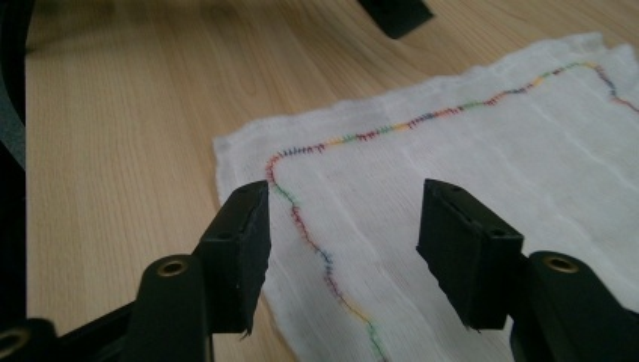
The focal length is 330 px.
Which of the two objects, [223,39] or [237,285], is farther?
[223,39]

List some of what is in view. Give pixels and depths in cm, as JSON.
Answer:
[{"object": "coloured stitching", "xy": [302, 222], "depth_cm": 16.1}]

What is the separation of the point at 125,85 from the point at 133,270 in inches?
4.85

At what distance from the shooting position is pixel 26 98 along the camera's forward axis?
0.20m

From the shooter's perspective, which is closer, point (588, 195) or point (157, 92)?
point (588, 195)

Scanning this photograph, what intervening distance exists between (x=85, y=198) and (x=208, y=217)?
64mm

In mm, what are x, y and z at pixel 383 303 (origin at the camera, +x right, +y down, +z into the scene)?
(28, 54, 142)

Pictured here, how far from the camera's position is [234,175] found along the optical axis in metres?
0.17

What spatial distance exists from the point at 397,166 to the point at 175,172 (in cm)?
11.9

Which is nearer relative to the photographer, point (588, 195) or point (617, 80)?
point (588, 195)

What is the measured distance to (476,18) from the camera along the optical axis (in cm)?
26.0

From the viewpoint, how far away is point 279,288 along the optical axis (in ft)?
0.47

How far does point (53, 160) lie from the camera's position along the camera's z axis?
174 millimetres

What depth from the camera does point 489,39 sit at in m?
0.25

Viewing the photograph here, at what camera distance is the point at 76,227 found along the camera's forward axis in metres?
0.15

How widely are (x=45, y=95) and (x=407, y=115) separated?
0.22 meters

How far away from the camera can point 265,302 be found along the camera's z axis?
0.14 m

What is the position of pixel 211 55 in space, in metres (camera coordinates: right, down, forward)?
(-0.073, -0.086, 0.223)
